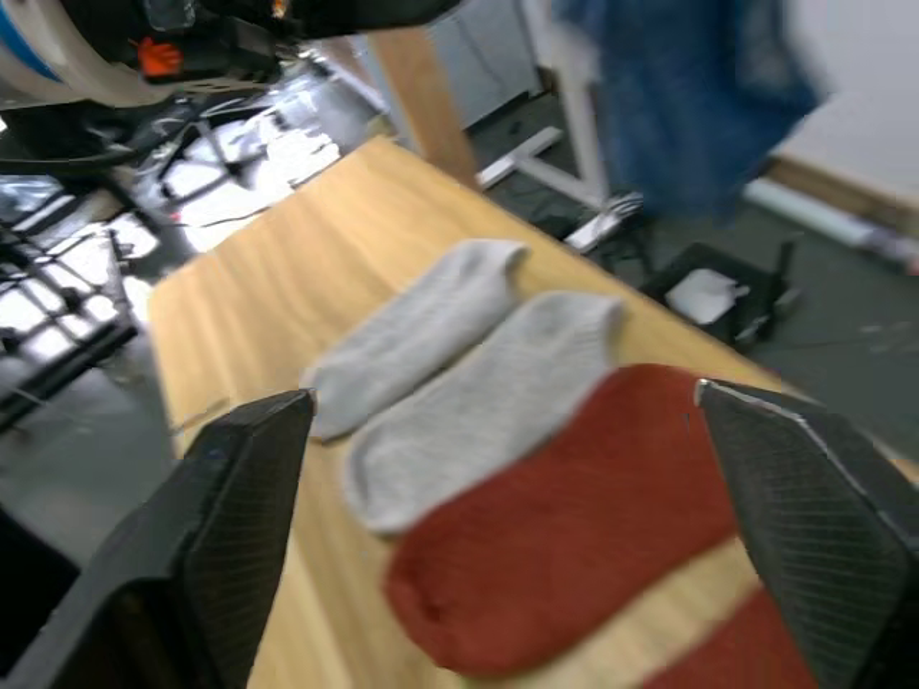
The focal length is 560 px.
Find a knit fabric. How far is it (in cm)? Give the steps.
Pixel: (509, 395)
Endpoints: (355, 510), (621, 305)
Size in pixels = sqrt((621 - 355)**2 + (510 - 305)**2) = 336 px
Real size ~ 17.0 cm
Depth = focal length * real size / size in pixels = 560 * 17.0 / 336 = 28.3 cm
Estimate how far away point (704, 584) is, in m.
0.212
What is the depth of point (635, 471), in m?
0.240
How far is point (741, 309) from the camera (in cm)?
91.7
